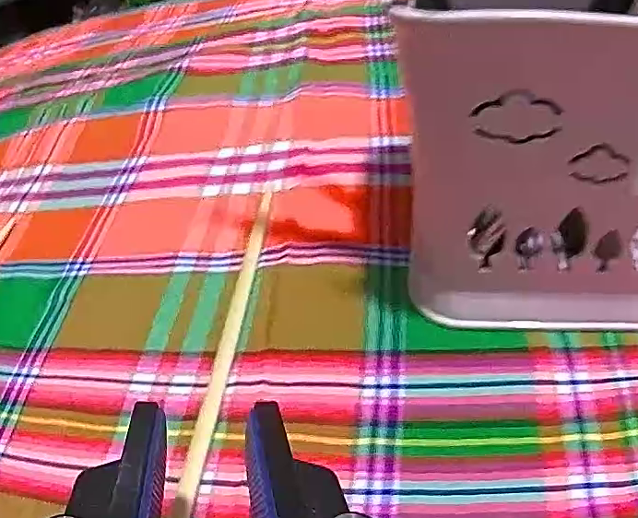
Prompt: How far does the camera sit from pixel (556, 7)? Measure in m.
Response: 0.155 m.

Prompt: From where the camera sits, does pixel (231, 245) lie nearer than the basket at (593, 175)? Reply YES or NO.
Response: NO.

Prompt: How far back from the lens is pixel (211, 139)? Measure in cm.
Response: 30.8 cm.

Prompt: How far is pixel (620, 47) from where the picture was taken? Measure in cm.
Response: 11.9 cm.

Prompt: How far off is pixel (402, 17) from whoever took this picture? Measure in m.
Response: 0.130 m.

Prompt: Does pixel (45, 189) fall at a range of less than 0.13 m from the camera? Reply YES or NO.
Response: NO.

